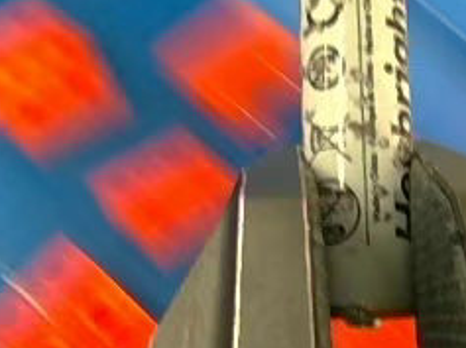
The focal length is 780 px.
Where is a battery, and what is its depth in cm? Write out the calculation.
Location: (354, 4)
Edge pixels: (302, 128), (411, 125)
Size in the image = √((411 − 302)² + (128 − 125)²) = 109 px
Actual size ≈ 1.3 cm
Distance = focal length × actual size / size in the image = 780 × 1.3 / 109 = 9.3 cm
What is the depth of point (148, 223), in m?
0.184
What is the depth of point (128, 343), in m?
0.170
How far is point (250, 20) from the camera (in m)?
0.207
